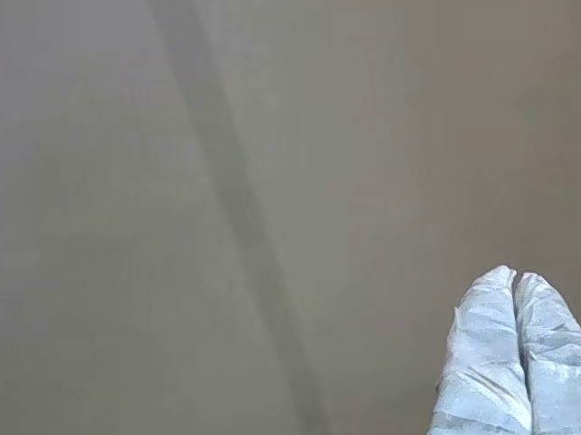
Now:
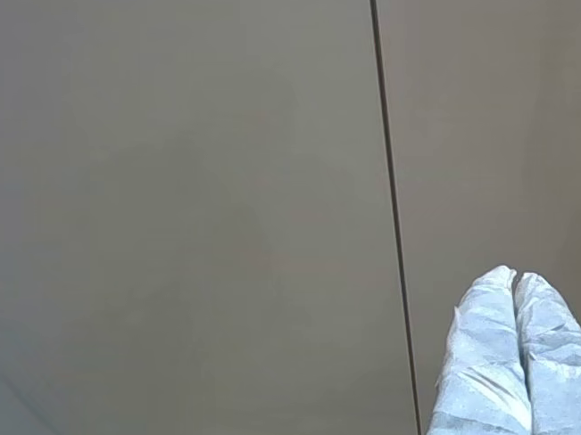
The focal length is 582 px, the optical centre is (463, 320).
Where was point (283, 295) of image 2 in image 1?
[207, 433]
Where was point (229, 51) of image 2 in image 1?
[124, 271]
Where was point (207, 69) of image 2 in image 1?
[105, 285]
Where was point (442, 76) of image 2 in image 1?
[320, 266]
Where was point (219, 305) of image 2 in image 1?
out of view
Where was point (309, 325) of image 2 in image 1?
out of view
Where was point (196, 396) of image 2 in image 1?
out of view
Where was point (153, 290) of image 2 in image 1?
out of view
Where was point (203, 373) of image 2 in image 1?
out of view
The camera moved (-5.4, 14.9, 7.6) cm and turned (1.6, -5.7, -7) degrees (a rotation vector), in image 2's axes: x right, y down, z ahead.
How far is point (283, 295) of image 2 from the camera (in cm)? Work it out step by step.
Same point in image 1: (207, 433)
Lens distortion: small
Without the rotation = (207, 433) rotated by (-1.6, 5.7, 7) degrees = (260, 418)
Disparity in y = 418 − 295 = 123 px
Pixels from centre = 418 − 320 = 98 px
Depth = (focal length × move down − pixels from centre × move ahead) ÷ disparity = (582 × 14.9 − 98 × 7.6) ÷ 123 = (8671.8 − 744.8) ÷ 123 = 7927 ÷ 123 = 64.4 cm
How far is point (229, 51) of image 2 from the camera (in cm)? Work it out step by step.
Same point in image 1: (124, 271)
Lens distortion: small
Without the rotation = (124, 271) rotated by (-1.6, 5.7, 7) degrees = (205, 254)
Disparity in y = 254 − 51 = 203 px
Pixels from centre = 254 − 320 = -66 px
Depth = (focal length × move down − pixels from centre × move ahead) ÷ disparity = (582 × 14.9 − (-66) × 7.6) ÷ 203 = (8671.8 − (-501.6)) ÷ 203 = 9173.4 ÷ 203 = 45.2 cm
